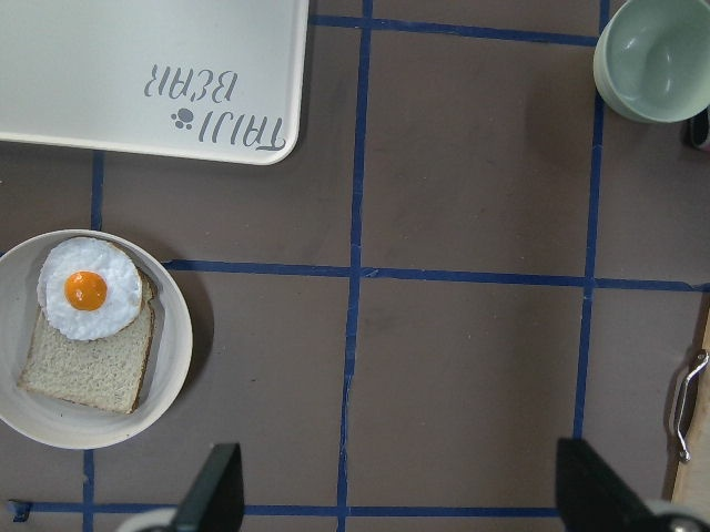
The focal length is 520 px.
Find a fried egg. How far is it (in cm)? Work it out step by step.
Location: (90, 287)
Opposite edges: (37, 288), (141, 288)
Apparent size = 141 - 37 = 104 px
Real size ≈ 9.2 cm
Distance = focal length × real size / apparent size = 520 × 9.2 / 104 = 46.0 cm
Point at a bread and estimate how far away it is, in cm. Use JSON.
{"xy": [100, 371], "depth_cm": 47.2}
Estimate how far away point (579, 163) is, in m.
0.515
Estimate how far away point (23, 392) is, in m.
0.475
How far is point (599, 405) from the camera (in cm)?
52.9
